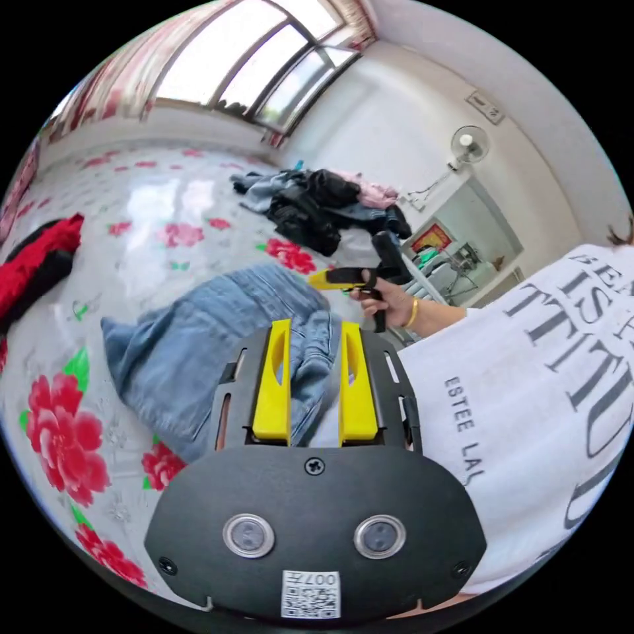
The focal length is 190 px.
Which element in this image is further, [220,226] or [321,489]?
[220,226]

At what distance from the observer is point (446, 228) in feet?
8.638

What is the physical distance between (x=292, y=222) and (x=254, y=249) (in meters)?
0.249

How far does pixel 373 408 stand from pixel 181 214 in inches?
26.52

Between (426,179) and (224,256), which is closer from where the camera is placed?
(224,256)

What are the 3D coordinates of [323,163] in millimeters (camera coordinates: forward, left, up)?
(1564, -49, 1701)

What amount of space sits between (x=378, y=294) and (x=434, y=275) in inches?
112.10

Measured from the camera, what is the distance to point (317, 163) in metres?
1.578

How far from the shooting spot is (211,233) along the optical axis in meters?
0.449

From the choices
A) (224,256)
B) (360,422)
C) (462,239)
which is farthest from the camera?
(462,239)

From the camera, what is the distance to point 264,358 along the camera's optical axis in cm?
8.8

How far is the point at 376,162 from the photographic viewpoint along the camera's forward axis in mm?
1403

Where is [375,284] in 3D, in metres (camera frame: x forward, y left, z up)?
(0.293, -0.093, 0.062)

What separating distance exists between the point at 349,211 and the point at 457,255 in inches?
125.08

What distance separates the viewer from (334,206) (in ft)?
2.407

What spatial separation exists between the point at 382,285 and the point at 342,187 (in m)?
0.631

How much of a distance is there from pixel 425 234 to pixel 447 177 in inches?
69.67

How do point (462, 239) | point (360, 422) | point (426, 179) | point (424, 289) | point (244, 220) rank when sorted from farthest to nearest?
point (462, 239) → point (424, 289) → point (426, 179) → point (244, 220) → point (360, 422)

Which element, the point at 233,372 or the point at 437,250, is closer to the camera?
the point at 233,372

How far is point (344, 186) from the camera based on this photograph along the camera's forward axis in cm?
66.5

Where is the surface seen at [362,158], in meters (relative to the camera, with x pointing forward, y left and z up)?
(1.421, -0.442, 1.668)

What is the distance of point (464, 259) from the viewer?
2649 millimetres

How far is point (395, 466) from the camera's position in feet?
0.144
